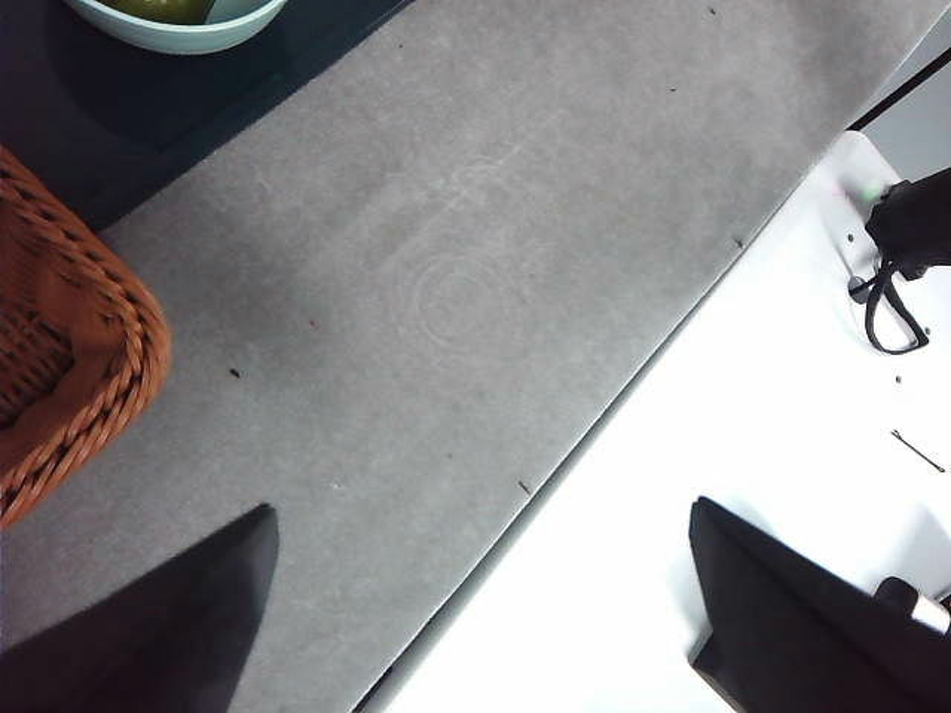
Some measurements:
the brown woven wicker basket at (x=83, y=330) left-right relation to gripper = Left
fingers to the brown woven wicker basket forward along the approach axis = 150 millimeters
